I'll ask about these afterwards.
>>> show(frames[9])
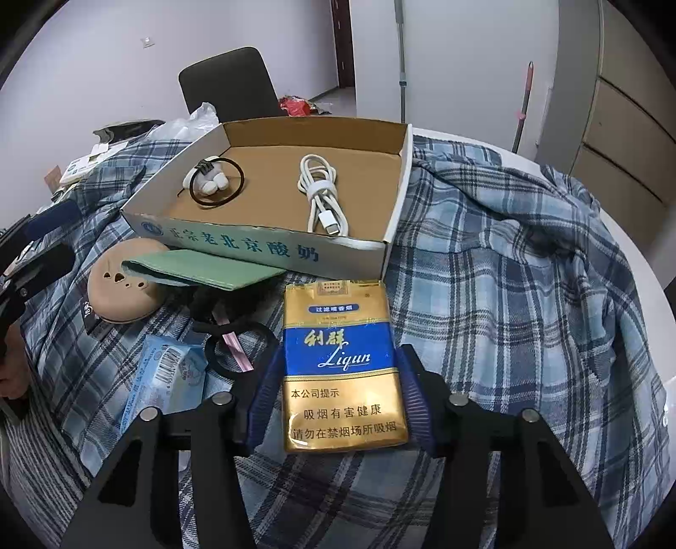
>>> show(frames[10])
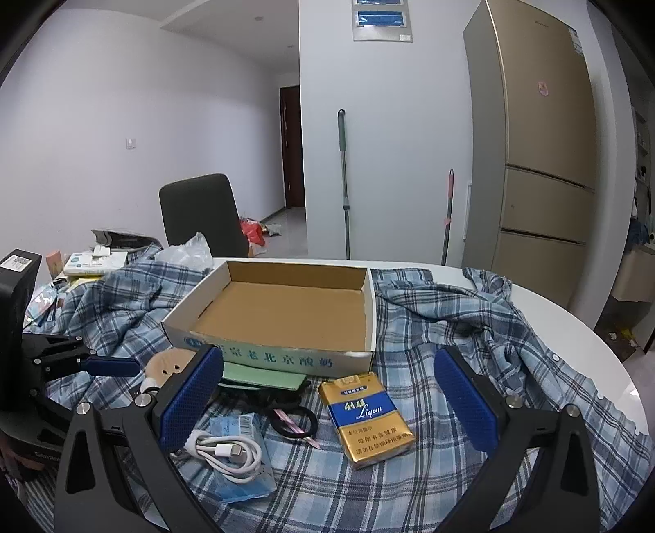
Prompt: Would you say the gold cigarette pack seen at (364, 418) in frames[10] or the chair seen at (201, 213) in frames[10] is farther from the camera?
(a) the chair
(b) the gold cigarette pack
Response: a

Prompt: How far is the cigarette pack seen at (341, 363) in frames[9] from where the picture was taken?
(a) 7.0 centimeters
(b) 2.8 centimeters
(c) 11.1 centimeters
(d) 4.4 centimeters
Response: c

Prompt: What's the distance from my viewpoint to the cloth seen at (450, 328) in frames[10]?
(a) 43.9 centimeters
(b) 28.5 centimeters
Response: b

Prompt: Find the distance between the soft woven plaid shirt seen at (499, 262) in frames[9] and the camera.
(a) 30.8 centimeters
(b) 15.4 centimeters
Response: b

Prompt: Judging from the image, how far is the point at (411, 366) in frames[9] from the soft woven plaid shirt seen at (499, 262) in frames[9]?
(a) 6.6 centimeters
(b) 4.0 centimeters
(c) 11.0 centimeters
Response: c

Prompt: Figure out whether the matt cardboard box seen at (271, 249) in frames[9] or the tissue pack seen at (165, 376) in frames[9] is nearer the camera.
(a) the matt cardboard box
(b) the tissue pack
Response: b

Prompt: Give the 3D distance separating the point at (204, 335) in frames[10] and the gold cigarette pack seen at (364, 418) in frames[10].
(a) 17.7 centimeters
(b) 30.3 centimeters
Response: a

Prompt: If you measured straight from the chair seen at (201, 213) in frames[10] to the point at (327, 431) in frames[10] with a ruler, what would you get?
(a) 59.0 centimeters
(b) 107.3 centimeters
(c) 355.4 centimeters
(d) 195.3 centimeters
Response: b

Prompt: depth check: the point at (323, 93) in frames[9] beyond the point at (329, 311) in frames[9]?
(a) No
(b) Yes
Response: b

